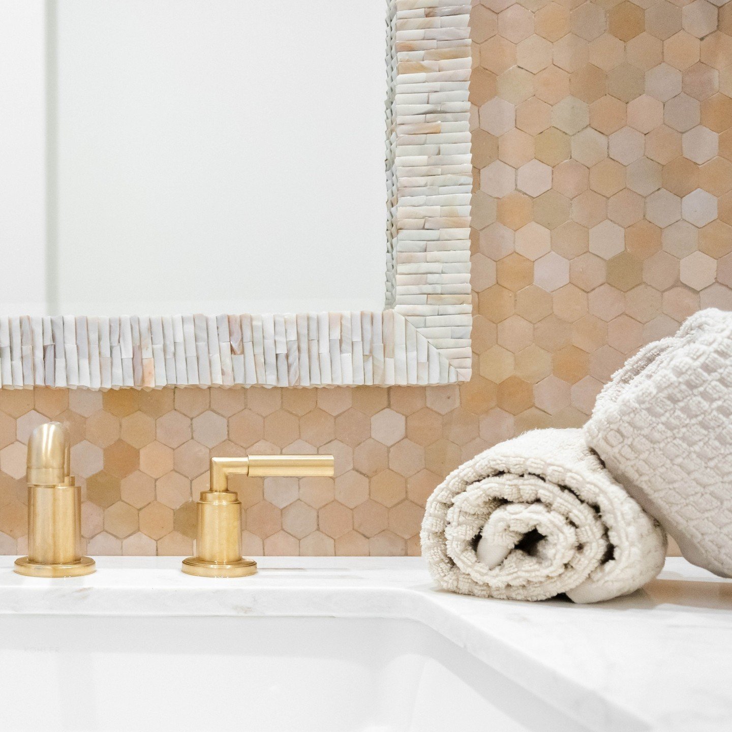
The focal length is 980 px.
how far is pixel (511, 21) from pixel (493, 432) in real life
Answer:
32 cm
how far is the faucet lever handle at (269, 467) from the folded towel at (538, 525) in real life
Answer:
20 cm
how far is pixel (74, 624) from pixel (5, 405) in real life
Answer:
20 cm
Assess if pixel (5, 405) is at a larger distance from the camera than the folded towel at (538, 525).
Answer:
Yes
Would you say the faucet lever handle at (269, 467) lies more than 40 cm from where the camera is?
Answer:
Yes
